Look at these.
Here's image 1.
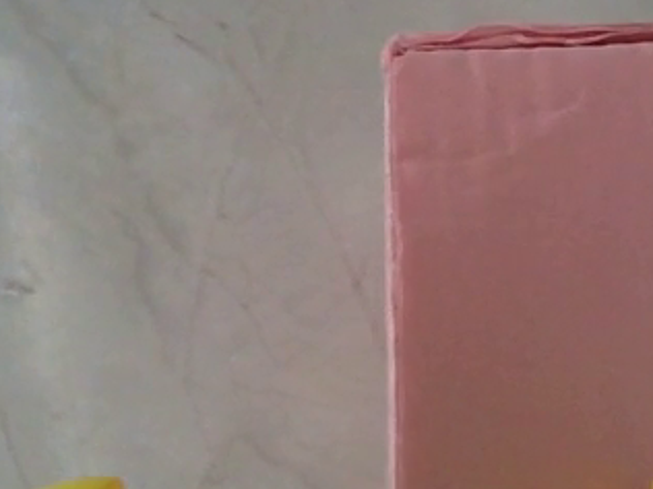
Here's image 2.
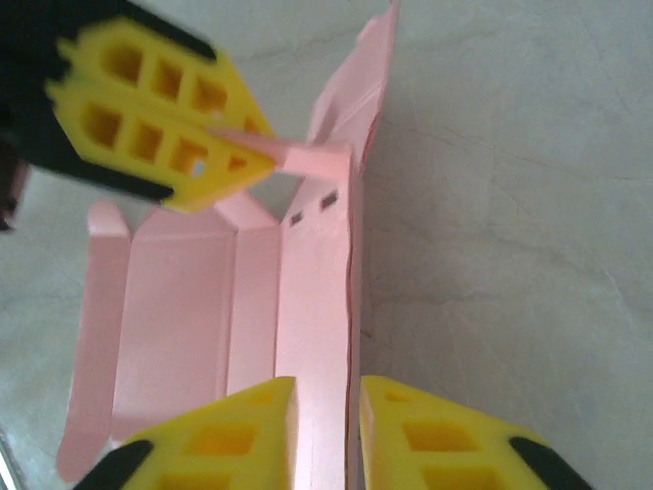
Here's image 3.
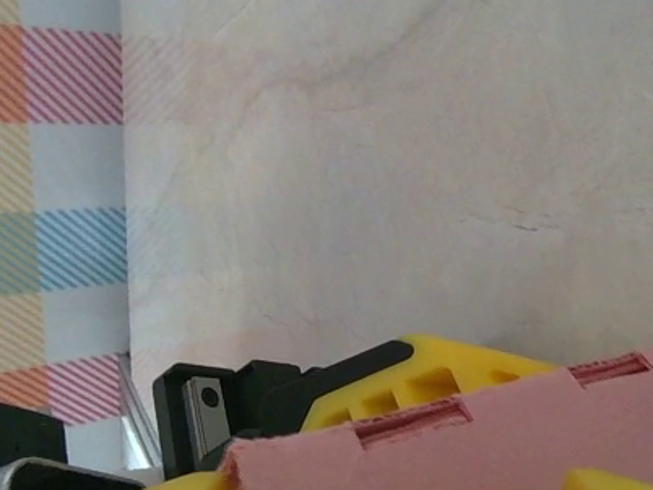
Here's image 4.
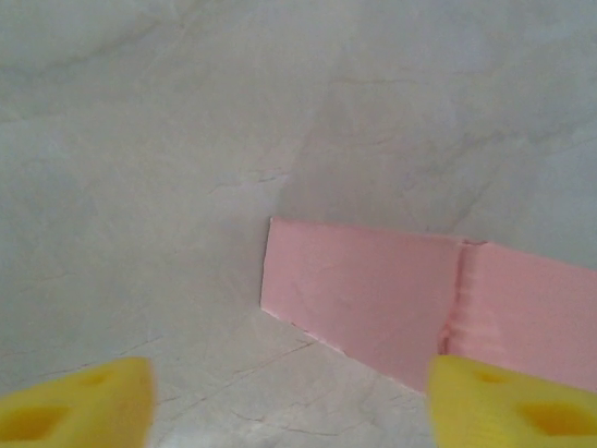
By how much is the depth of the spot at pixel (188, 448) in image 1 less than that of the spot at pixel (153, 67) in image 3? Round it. 29 cm
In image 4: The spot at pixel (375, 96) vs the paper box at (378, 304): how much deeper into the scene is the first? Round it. about 10 cm
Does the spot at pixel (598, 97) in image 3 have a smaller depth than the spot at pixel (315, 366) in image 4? yes
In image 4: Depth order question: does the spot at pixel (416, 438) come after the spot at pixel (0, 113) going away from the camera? yes
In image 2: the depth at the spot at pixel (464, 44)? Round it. about 22 cm
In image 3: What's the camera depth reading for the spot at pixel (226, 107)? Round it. about 37 cm
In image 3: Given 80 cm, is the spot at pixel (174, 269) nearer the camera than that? yes
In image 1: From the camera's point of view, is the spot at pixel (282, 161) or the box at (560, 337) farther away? the spot at pixel (282, 161)
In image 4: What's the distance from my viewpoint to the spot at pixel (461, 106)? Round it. about 25 cm
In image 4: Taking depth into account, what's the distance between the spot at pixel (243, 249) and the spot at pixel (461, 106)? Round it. about 16 cm
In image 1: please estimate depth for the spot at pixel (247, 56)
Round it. about 21 cm
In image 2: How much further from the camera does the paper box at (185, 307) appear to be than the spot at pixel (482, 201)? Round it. about 7 cm
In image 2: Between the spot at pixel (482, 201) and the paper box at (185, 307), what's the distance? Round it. about 20 cm
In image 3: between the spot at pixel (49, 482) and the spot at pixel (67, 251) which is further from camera the spot at pixel (67, 251)
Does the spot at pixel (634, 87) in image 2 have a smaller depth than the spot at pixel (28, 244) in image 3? yes
